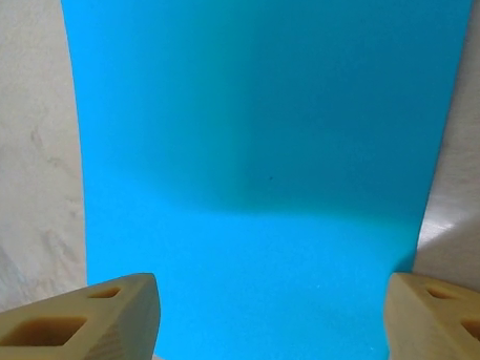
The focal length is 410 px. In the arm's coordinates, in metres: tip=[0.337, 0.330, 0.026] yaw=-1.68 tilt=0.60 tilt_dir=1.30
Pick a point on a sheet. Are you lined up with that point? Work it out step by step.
Sheet: pixel (265, 103)
Where the gripper would land if it went straight down: (305, 260)
Offset right in the picture: about -0.010 m
Offset up in the picture: about 0.040 m
Picture right, in the arm's axes = (cos(yaw), sin(yaw)) = (cos(-1.68), sin(-1.68)) = (-0.109, -0.994)
Picture up, in the arm's axes = (-sin(yaw), cos(yaw)) = (0.994, -0.109)
Move = offset right * picture right + offset up * picture up = -0.010 * (-0.109, -0.994) + 0.040 * (0.994, -0.109) = (0.041, 0.006) m
New position = tip + move = (0.337, 0.330) + (0.041, 0.006) = (0.378, 0.336) m
Distance to move = sqrt(0.041^2 + 0.006^2) = 0.041 m
Lined up (within 0.02 m)? 0.041 >= 0.02, so no
